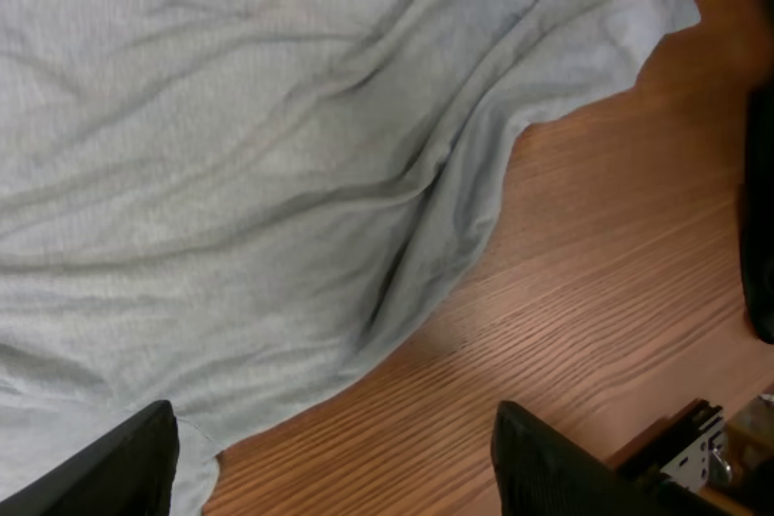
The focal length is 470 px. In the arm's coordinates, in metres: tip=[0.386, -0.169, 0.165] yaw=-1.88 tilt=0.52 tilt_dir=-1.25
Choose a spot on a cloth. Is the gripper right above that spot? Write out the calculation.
Cloth: at (192, 174)
Going straight down, the gripper lands at: (201, 272)
Error right in the image ~ -0.002 m
Error up in the image ~ 0.053 m
Image right, in the arm's axes = (cos(yaw), sin(yaw)) = (cos(-1.88), sin(-1.88)) = (-0.304, -0.953)
Image up, in the arm's axes = (-sin(yaw), cos(yaw)) = (0.953, -0.304)
Move = error right * image right + error up * image up = -0.002 * (-0.304, -0.953) + 0.053 * (0.953, -0.304) = (0.051, -0.014) m
New position = tip + move = (0.386, -0.169) + (0.051, -0.014) = (0.437, -0.183) m
Length of the move = sqrt(0.051**2 + (-0.014)**2) = 0.053 m
Lined up (within 0.02 m)? 0.053 >= 0.02, so no
